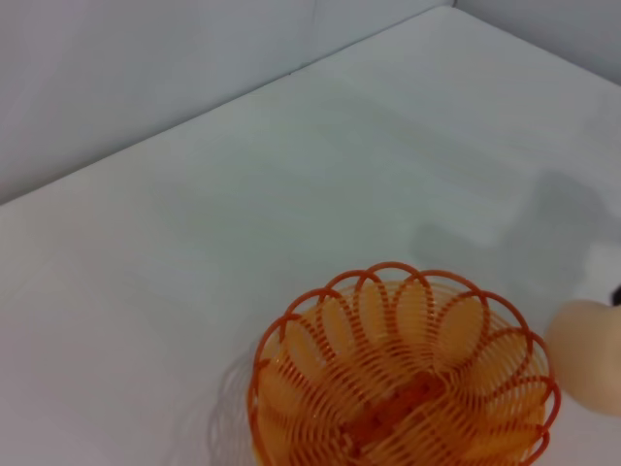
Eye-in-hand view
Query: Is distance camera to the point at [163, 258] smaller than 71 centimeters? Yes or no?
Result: Yes
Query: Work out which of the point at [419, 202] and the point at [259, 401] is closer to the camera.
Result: The point at [259, 401]
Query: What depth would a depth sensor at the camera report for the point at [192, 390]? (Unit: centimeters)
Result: About 31.6 centimeters
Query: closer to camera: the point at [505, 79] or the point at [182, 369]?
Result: The point at [182, 369]
